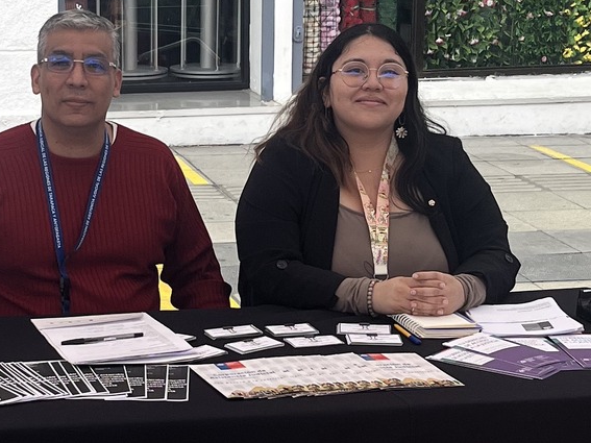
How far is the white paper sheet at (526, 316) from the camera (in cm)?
361.2
